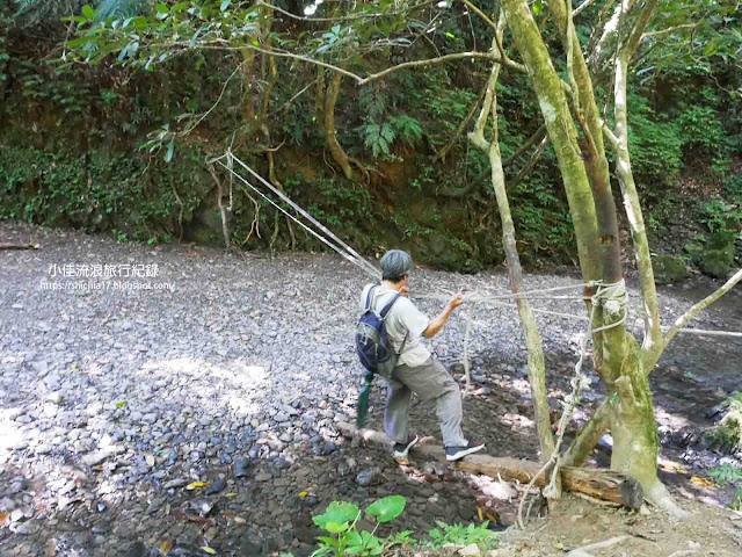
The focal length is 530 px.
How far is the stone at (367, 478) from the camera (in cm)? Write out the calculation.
Endpoints: (355, 480), (381, 472)
Actual size ≈ 17.0 cm
Size in pixels = √((381 − 355)² + (480 − 472)²) = 27 px
Depth = focal length × actual size / size in pixels = 530 × 17.0 / 27 = 333.7 cm
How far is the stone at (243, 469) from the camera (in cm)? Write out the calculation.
Endpoints: (241, 456), (241, 478)
Actual size ≈ 13.3 cm
Size in pixels = 478 − 456 = 22 px
Depth = focal length × actual size / size in pixels = 530 × 13.3 / 22 = 320.4 cm
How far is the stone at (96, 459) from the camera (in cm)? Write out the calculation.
Endpoints: (82, 463), (110, 453)
Actual size ≈ 18.2 cm
Size in pixels = √((110 − 82)² + (463 − 453)²) = 30 px
Depth = focal length × actual size / size in pixels = 530 × 18.2 / 30 = 321.5 cm
